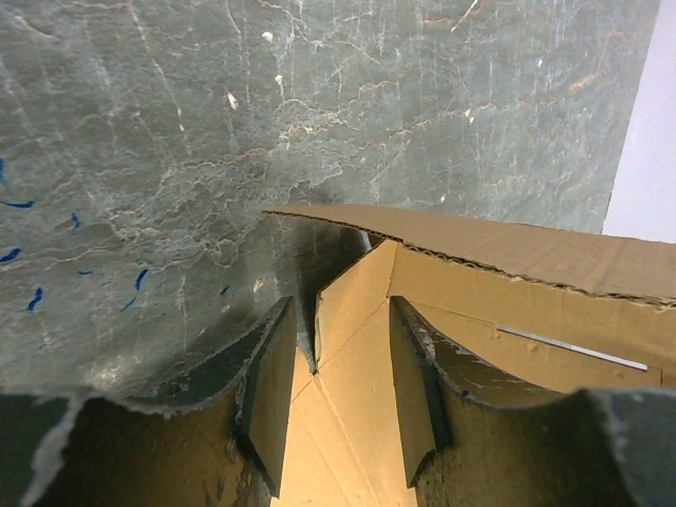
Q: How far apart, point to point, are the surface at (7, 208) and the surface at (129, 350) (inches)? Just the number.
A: 2.2
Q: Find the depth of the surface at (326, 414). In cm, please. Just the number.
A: 21.0
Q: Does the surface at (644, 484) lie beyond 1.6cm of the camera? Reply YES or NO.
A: YES.
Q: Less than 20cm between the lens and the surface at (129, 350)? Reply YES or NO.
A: YES.
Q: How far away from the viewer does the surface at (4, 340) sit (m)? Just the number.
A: 0.108
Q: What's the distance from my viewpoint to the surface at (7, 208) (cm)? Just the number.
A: 10.1
